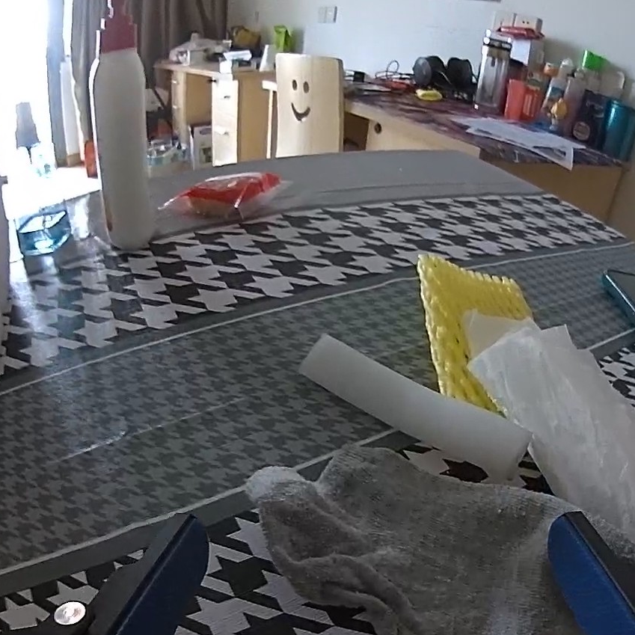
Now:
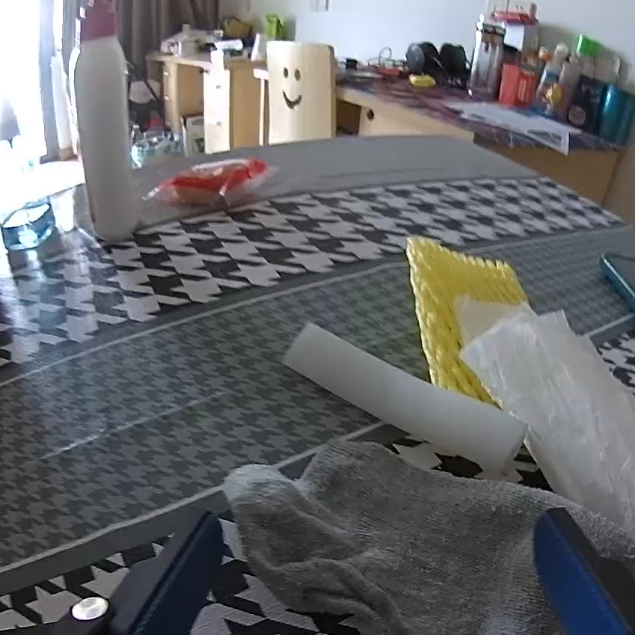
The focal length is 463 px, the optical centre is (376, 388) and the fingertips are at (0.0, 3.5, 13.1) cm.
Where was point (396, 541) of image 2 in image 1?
[407, 540]
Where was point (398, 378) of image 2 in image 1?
[409, 388]
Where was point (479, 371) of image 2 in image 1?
[485, 382]
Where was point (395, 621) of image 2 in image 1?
[406, 615]
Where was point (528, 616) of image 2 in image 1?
[531, 611]
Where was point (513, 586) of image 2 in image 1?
[517, 582]
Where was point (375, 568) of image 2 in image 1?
[387, 565]
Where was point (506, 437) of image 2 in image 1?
[511, 444]
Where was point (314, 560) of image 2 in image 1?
[332, 556]
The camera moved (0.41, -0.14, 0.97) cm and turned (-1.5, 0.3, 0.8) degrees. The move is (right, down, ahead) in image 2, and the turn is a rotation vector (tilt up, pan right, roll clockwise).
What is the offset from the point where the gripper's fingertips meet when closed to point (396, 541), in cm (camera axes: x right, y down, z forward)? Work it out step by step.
In image 1: (407, 540)
Lens distortion: small
With the camera's turn undone = (407, 540) rotated by (1.5, -0.3, -0.8) degrees = (406, 526)
Disparity in y = 526 - 541 = -15 px
Pixels from centre = 526 - 388 = 138 px
Depth = (focal length * move down - pixels from centre * move ahead) / disparity = (463 * (-0.14) - 138 * 0.97) / (-15) = (-64.82 - 133.86) / (-15) = -198.68 / (-15) = 13.2 cm
Right of the camera ≈ 0.6 cm
Down from the camera ≈ 4.6 cm
Offset = (right, down, depth) - fingertips = (0.6, 4.6, 13.2) - (0.0, 3.5, 13.1) = (0.6, 1.1, 0.1) cm
Would closing now pinch that exact spot? maybe
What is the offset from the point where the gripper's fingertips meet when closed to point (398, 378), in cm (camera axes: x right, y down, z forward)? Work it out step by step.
In image 1: (409, 388)
Lens distortion: small
With the camera's turn undone = (409, 388) rotated by (1.5, -0.3, -0.8) degrees = (406, 375)
Disparity in x = 406 - 398 = 8 px, too small to triangulate
Estimated depth ≈ 18.1 cm
Right of the camera = (x - centre x) * depth / focal length = (398 - 376) * 18.1 / 463 = 0.9 cm
Down from the camera = (y - centre y) * depth / focal length = (378 - 388) * 18.1 / 463 = -0.4 cm
Offset = (right, down, depth) - fingertips = (0.9, -0.4, 18.1) - (0.0, 3.5, 13.1) = (0.9, -3.9, 5.0) cm
Would closing now pinch that exact spot? no
